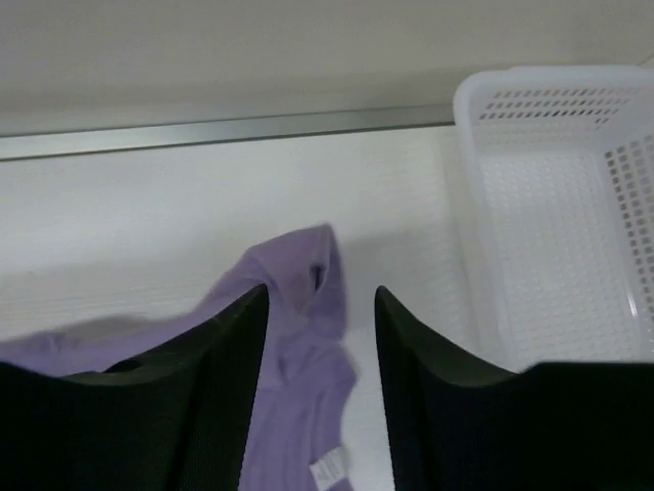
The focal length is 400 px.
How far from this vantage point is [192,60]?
0.294 m

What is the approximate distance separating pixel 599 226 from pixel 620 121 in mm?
117

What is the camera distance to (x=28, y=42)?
24.9cm

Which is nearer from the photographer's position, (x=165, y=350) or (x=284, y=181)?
(x=165, y=350)

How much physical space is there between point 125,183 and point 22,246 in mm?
99

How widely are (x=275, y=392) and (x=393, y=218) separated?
0.203 m

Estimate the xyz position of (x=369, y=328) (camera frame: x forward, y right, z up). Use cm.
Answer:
(38.9, 3.2, -8.4)

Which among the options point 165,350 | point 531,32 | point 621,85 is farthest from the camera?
point 621,85

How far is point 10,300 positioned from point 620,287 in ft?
1.997

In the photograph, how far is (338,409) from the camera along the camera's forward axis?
36.7 centimetres

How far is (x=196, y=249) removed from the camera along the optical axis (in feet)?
1.223

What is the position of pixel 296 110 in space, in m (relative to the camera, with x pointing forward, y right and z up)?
(0.401, -0.039, 0.132)

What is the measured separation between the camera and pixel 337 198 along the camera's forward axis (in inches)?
16.06

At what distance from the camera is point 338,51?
0.313 m

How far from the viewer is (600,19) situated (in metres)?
0.329

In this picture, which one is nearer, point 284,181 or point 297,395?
point 297,395

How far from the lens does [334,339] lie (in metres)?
0.378
